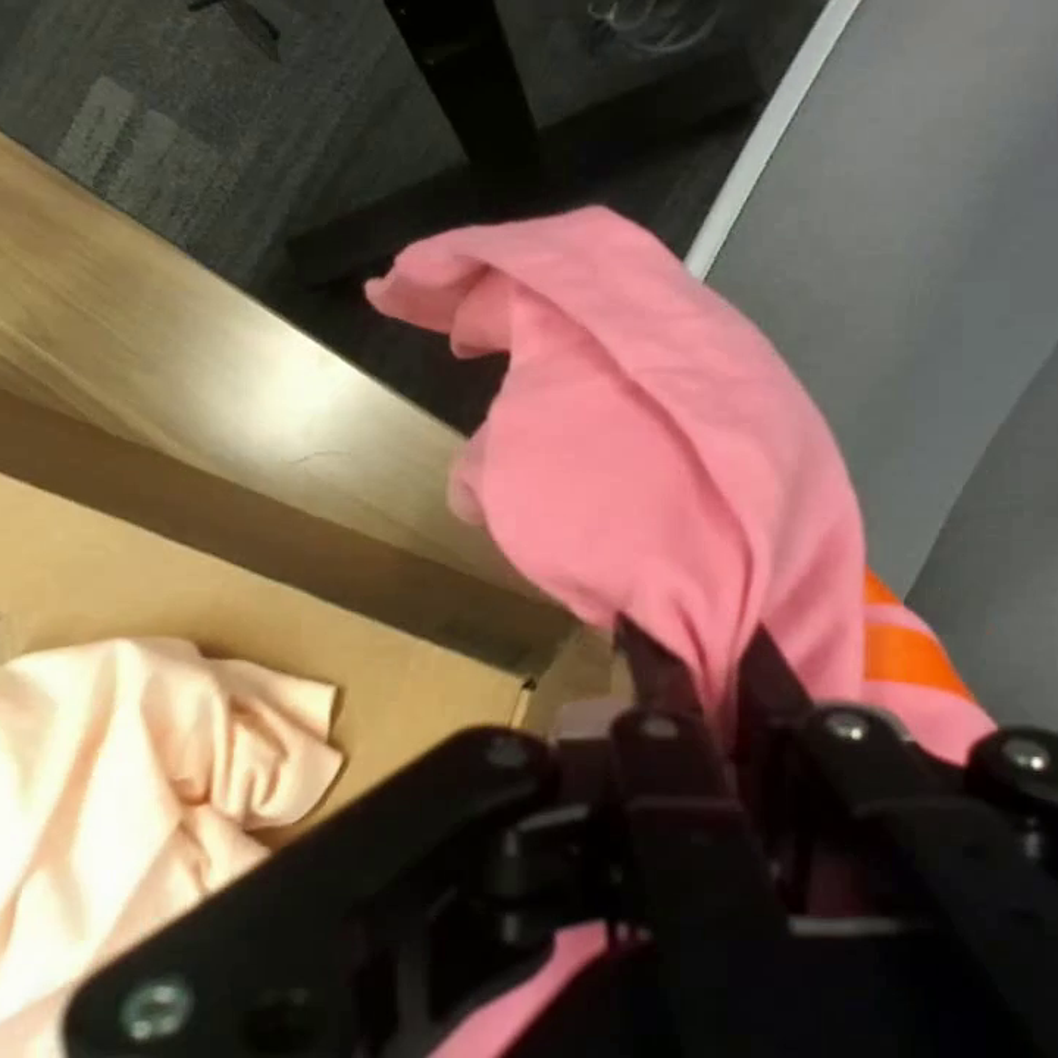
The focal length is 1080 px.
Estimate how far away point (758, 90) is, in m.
1.299
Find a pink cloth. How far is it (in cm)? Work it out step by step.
Pixel: (631, 443)
Edges: (576, 614), (800, 384)
Span in pixels = √((800 − 576)² + (614 − 384)²) = 321 px
Actual span ≈ 5.3 cm
Distance = focal length × actual span ÷ span in pixels = 1080 × 5.3 ÷ 321 = 17.8 cm
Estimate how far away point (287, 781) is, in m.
0.412
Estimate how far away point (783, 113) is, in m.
0.314
